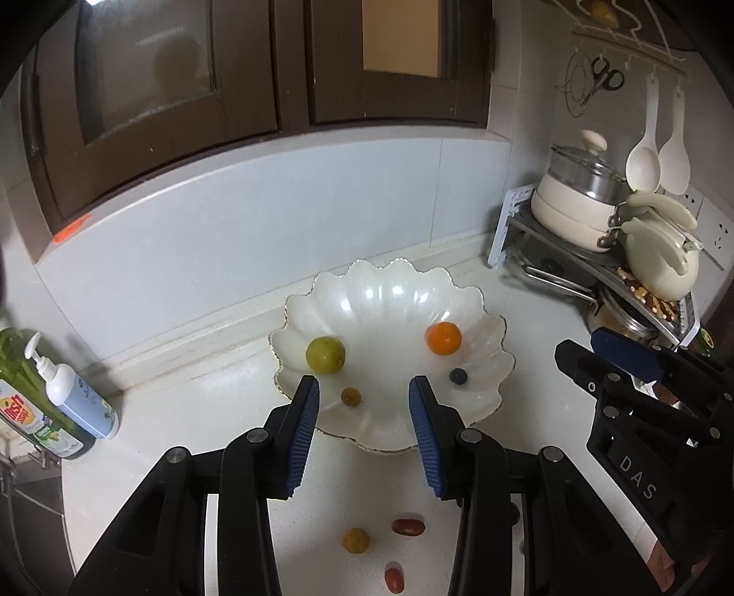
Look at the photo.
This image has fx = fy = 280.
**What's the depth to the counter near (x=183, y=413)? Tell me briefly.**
Maybe 306 millimetres.

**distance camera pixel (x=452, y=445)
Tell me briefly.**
The camera is 73 millimetres from pixel (x=452, y=445).

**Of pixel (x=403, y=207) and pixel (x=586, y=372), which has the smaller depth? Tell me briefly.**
Pretty sure it's pixel (x=586, y=372).

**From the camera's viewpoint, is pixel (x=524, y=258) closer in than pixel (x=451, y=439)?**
nope

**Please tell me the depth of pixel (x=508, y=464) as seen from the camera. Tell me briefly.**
It's 64 millimetres away.

